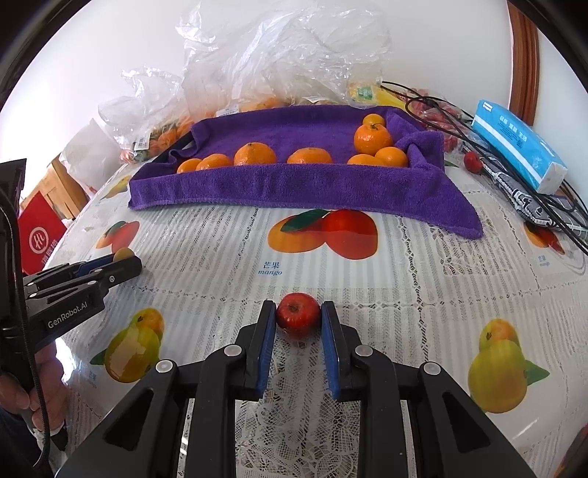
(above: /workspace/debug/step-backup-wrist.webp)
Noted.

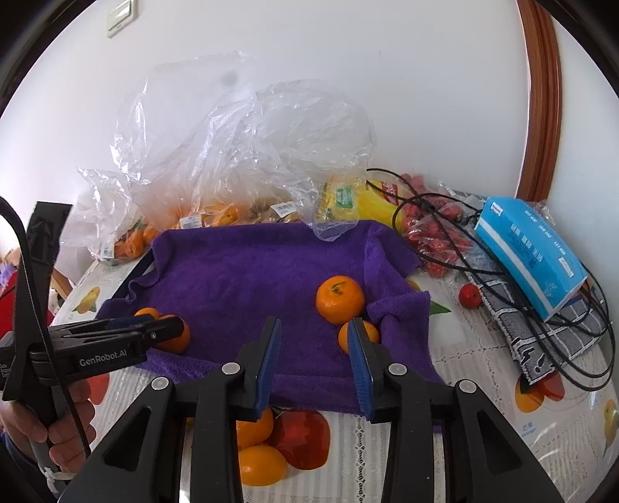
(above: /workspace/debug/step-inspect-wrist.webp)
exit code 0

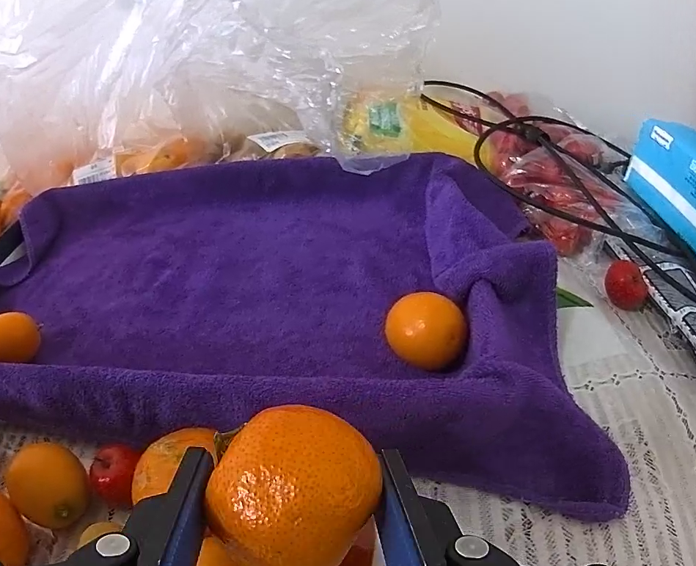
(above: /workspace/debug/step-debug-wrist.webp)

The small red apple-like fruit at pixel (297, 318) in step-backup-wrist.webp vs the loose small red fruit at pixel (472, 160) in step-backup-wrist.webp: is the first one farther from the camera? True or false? false
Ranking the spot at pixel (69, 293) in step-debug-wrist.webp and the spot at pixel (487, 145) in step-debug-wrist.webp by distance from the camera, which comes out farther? Probably the spot at pixel (487, 145) in step-debug-wrist.webp.
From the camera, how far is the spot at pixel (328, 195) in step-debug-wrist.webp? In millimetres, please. Somewhere near 314 mm.
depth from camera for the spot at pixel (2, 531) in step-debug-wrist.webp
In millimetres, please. The camera is 106 mm from the spot at pixel (2, 531) in step-debug-wrist.webp.
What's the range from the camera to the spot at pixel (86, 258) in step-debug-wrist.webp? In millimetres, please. I'd say 288 mm.
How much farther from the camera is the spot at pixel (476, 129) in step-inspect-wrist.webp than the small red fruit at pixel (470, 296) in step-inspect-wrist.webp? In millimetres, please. 104 mm farther.
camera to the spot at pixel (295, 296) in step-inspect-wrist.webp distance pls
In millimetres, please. Depth: 252 mm.
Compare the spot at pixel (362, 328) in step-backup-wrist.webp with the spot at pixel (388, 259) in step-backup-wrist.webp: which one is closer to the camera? The spot at pixel (362, 328) in step-backup-wrist.webp, it seems.
